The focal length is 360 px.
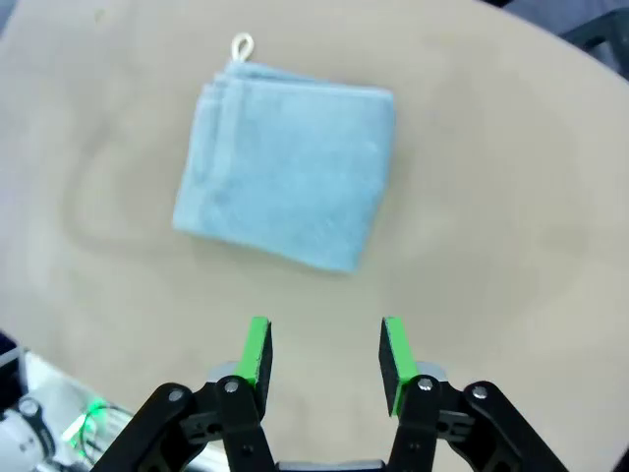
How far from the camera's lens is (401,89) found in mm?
315

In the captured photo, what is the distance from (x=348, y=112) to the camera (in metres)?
0.32

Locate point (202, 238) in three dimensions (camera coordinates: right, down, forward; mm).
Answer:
(-115, -5, 351)

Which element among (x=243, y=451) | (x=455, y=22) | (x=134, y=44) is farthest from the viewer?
(x=134, y=44)

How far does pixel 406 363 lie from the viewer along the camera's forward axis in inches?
4.52

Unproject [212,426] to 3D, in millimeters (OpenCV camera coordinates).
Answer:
(-31, 54, 93)

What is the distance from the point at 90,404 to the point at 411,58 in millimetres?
772

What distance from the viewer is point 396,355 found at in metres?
0.12

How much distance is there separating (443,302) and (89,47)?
514mm

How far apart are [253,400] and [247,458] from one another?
0.074 feet

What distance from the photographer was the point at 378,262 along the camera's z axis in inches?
13.33

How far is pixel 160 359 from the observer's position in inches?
14.79

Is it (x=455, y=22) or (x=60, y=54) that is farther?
(x=60, y=54)

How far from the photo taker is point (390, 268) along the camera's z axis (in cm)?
33.8

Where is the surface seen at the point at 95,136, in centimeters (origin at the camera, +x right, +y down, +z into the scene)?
(-25.8, -12.6, 34.9)

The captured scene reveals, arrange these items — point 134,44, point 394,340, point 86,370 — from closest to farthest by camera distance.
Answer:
point 394,340, point 134,44, point 86,370

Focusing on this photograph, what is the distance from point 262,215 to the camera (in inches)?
13.42

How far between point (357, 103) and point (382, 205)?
0.10 meters

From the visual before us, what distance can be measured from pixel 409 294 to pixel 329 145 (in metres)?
0.16

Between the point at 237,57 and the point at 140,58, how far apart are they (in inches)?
4.80

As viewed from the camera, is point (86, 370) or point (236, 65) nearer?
point (236, 65)

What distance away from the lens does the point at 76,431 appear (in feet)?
1.66

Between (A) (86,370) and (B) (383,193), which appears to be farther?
(A) (86,370)
